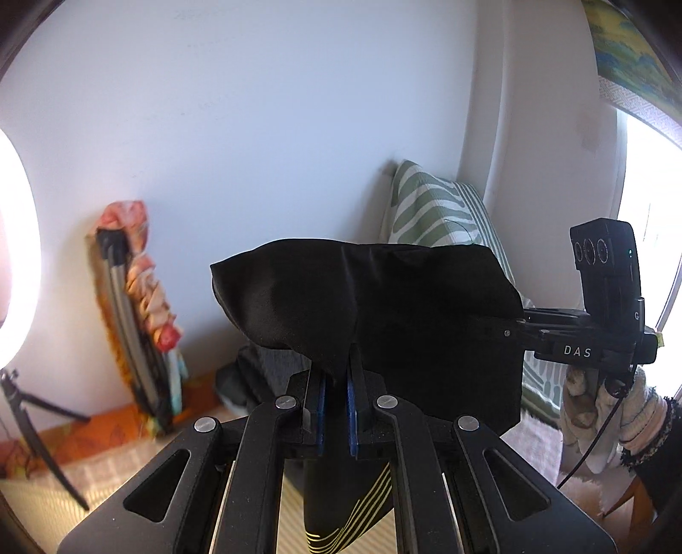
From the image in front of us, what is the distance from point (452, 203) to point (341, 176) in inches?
11.20

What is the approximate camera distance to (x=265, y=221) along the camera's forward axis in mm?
374

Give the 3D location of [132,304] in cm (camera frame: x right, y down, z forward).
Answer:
(-21.0, 2.5, 21.3)

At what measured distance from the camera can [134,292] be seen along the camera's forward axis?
207 mm

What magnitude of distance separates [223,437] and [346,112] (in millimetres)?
463

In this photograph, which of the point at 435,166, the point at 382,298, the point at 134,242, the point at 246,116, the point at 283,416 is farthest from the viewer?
the point at 435,166

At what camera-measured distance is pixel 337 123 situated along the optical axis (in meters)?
0.378

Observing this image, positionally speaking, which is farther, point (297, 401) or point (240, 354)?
point (240, 354)

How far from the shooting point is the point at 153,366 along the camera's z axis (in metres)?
0.242

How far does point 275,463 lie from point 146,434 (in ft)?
1.204

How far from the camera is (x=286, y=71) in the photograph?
26.5 centimetres

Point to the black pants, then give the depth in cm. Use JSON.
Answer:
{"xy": [384, 307], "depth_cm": 14.2}

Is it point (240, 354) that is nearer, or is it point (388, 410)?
point (388, 410)

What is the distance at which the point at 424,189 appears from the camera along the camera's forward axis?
509 mm

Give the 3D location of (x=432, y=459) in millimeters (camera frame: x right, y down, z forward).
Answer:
(23, 42, 48)

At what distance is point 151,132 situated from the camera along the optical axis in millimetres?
194

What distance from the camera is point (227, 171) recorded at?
292 millimetres

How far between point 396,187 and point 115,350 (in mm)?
602
